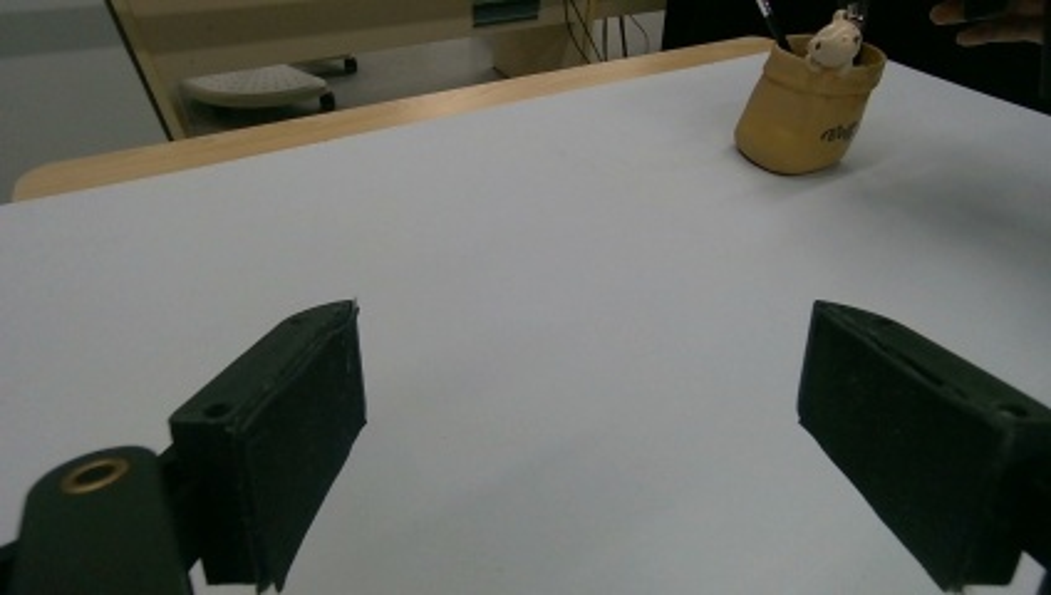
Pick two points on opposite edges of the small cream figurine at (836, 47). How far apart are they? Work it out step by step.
Physical size ≈ 2.6 cm
Opposite edges: (820, 32), (851, 61)
Size in pixels = √((851 − 820)² + (61 − 32)²) = 42 px
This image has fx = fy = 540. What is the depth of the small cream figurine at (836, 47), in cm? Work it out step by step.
Distance from the camera = focal length × physical size / size in pixels = 540 × 2.6 / 42 = 33.4 cm
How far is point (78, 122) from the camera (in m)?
1.144
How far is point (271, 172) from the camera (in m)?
0.370
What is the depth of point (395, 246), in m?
0.313
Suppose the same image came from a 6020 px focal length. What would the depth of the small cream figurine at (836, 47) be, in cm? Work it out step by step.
Distance from the camera = focal length × physical size / size in pixels = 6020 × 2.6 / 42 = 372.7 cm
